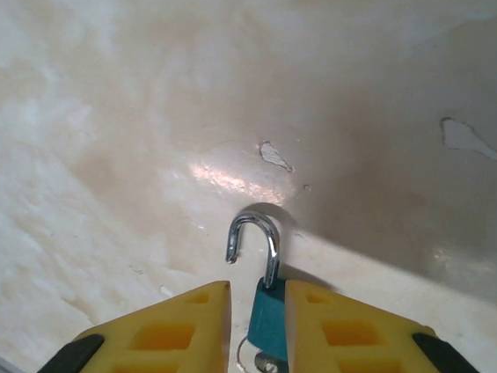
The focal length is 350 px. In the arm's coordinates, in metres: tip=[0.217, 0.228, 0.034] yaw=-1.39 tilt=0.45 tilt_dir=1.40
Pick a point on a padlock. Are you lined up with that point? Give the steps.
Padlock: at (267, 321)
Going straight down, the gripper lands at: (289, 251)
Gap right in the image: about -0.004 m
Gap up in the image: about -0.022 m
Image right, in the arm's axes = (cos(yaw), sin(yaw)) = (cos(-1.39), sin(-1.39)) = (0.180, -0.984)
Image up, in the arm's axes = (-sin(yaw), cos(yaw)) = (0.984, 0.180)
Move = gap right * image right + gap up * image up = -0.004 * (0.180, -0.984) + (-0.022) * (0.984, 0.180) = (-0.022, 0.000) m
New position = tip + move = (0.217, 0.228) + (-0.022, 0.000) = (0.195, 0.228) m
Distance to move = sqrt((-0.022)^2 + 0.000^2) = 0.022 m
Lined up (within 0.02 m)? 0.022 >= 0.02, so no
